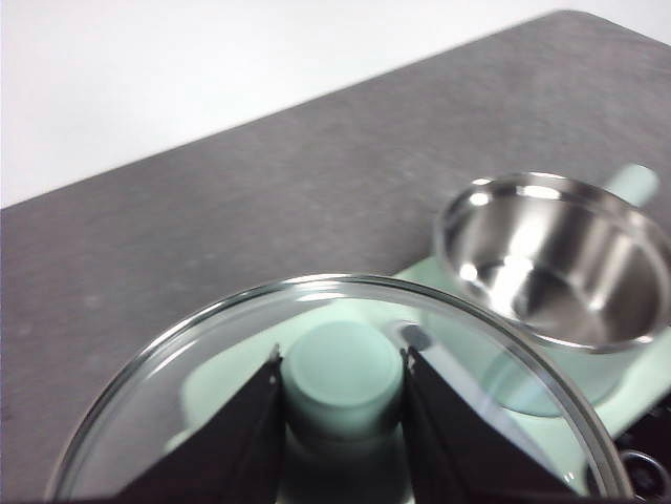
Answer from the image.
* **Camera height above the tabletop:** 38.4 cm
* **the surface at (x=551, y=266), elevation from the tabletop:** 7.7 cm
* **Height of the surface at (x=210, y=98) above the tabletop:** 4.9 cm
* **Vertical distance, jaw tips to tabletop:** 27.2 cm
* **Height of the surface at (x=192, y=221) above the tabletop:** 0.0 cm
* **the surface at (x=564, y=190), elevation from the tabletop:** 14.0 cm
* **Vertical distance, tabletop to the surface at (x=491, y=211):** 13.2 cm
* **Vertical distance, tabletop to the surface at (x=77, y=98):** 9.8 cm
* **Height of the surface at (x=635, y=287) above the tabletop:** 11.3 cm
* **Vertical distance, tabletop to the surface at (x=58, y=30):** 17.2 cm
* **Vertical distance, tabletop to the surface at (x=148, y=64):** 11.4 cm
